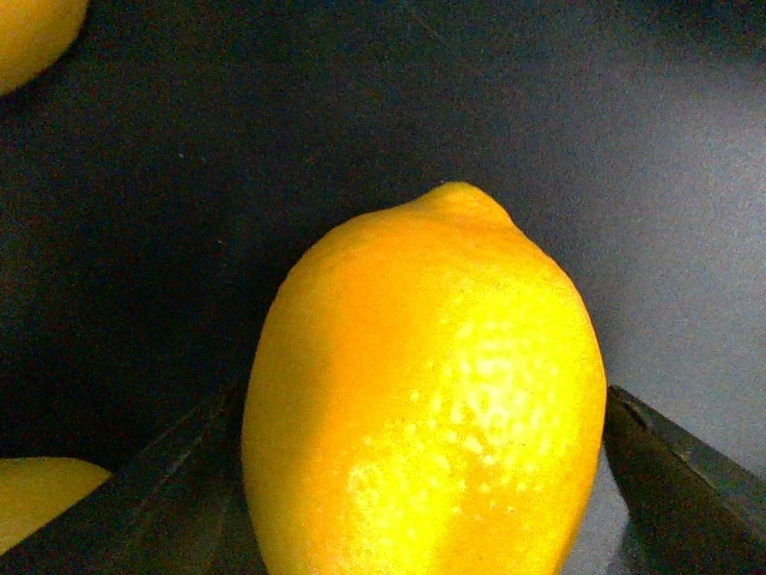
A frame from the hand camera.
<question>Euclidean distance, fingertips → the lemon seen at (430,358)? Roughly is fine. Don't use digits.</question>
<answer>four centimetres</answer>
